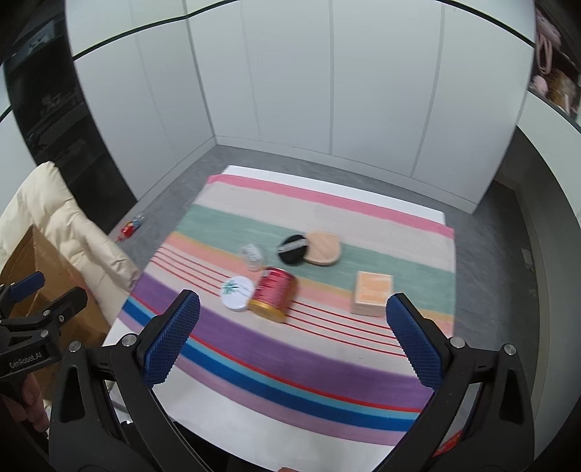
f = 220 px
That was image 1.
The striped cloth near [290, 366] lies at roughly 10 in from the camera.
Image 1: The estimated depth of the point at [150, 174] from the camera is 45 in.
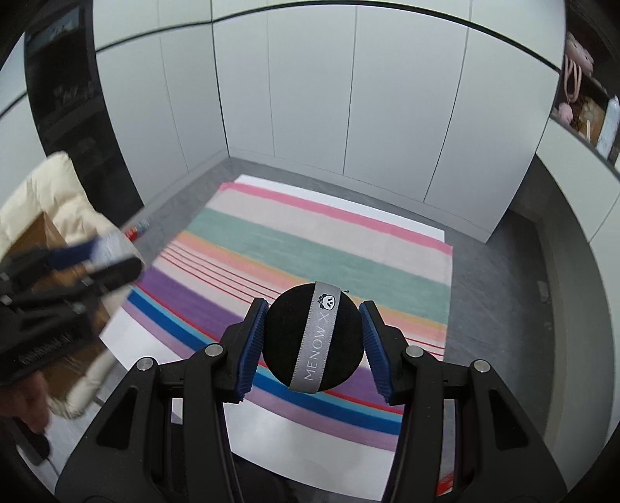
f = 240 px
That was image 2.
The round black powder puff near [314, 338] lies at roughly 4 in from the camera.
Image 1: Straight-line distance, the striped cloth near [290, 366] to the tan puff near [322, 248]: 8 in.
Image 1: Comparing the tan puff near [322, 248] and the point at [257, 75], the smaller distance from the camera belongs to the tan puff near [322, 248].
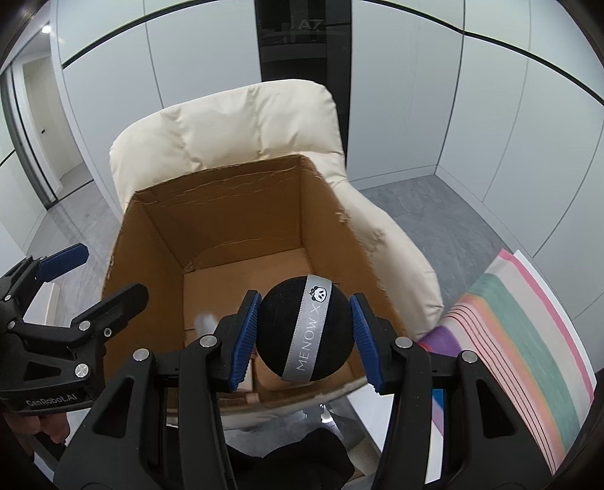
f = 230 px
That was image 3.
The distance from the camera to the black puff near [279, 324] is 4 in.
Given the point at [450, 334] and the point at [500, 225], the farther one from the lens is the point at [500, 225].
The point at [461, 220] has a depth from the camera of 43 in.
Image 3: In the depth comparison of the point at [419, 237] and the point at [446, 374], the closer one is the point at [446, 374].
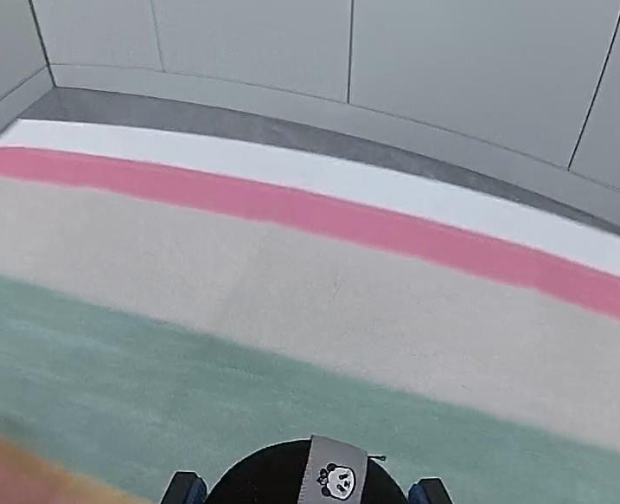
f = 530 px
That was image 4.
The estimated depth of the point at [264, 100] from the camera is 47 in.
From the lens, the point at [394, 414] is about 9 in away.
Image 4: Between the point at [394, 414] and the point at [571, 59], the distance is 33 in.
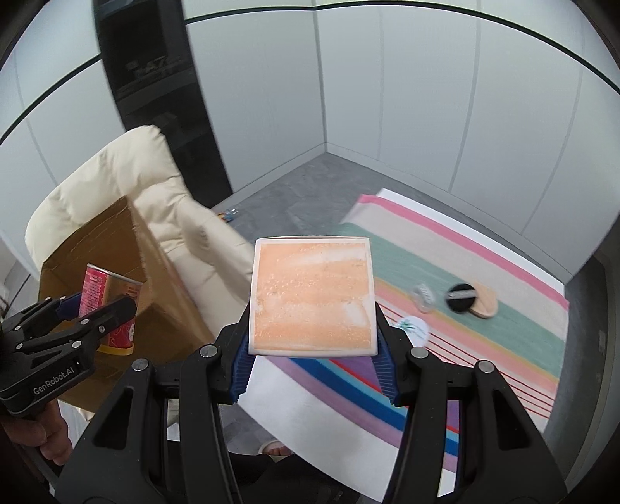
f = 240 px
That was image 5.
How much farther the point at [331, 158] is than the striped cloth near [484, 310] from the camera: 49 in.
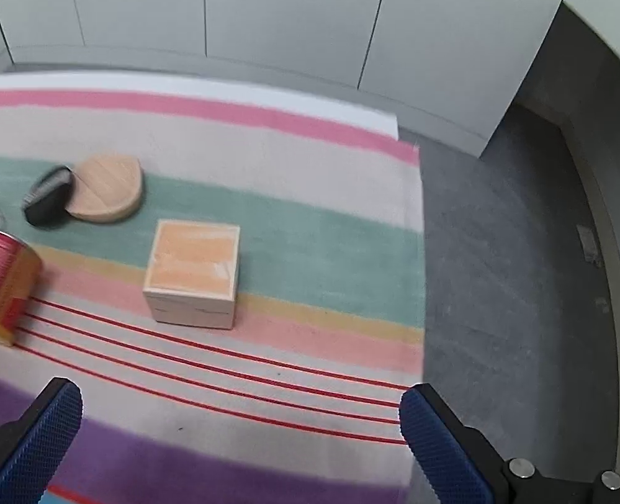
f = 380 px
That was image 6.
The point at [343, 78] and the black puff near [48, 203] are 38 in apart.
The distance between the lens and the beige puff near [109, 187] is 10 in.
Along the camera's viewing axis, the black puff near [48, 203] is 9 in out.
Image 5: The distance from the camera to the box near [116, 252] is 15 in.
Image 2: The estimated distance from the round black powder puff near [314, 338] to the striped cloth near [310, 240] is 14 in.
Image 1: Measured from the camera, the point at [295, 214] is 17 in away.
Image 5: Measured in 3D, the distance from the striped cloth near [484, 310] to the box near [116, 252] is 29 in.
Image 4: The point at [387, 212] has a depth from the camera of 12 in.
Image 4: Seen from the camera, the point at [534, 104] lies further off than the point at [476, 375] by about 27 in.
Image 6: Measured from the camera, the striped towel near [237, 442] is 8 in away.
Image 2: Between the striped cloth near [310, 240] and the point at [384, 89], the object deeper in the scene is the point at [384, 89].
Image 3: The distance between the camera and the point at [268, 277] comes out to 17 in.
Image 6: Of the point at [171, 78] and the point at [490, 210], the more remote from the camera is the point at [490, 210].
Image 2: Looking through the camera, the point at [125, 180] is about 38 in away.
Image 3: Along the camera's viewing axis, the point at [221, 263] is 18 in out.
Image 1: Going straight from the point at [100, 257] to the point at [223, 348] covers 13 in.
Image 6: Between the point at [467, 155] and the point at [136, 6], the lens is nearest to the point at [136, 6].
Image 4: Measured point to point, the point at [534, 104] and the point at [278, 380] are 35 in apart.
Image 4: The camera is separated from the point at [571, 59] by 32 in.
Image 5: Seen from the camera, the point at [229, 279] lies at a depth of 17 in.
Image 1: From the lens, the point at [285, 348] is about 11 in away.
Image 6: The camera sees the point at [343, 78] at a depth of 41 in.
